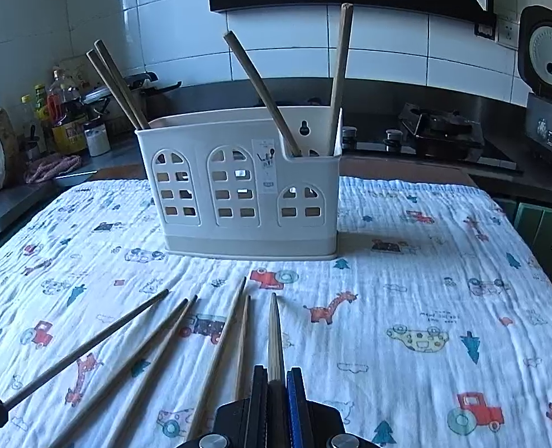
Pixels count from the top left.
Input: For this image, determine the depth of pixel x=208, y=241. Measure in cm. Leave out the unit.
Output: 35.8
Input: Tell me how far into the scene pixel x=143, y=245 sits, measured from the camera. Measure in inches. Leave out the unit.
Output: 15.7
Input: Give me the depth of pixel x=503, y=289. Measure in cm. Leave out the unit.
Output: 29.2
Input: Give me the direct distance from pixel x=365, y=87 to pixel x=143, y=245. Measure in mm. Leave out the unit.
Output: 934
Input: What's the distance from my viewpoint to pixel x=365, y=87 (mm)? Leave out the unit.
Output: 1057
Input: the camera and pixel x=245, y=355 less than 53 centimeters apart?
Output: yes
